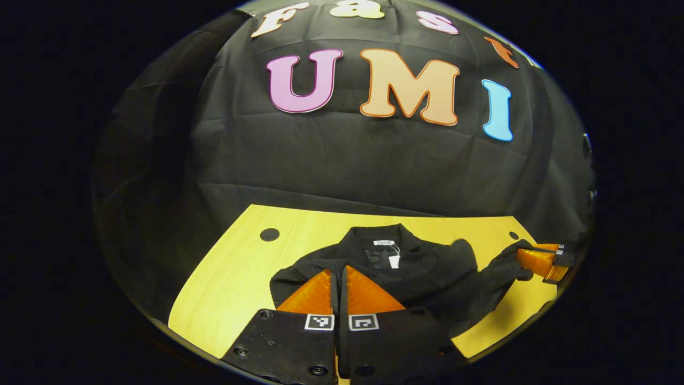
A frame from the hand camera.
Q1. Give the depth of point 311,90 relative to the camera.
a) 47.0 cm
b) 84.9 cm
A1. a

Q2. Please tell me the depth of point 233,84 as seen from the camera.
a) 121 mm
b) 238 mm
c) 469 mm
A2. c

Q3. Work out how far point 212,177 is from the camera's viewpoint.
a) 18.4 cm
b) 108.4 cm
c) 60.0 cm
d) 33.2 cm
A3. c

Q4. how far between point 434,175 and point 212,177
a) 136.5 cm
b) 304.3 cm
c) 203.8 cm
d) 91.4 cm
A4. d

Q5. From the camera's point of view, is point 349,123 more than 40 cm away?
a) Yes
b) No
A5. a

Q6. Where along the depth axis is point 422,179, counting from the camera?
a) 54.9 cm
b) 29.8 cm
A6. a

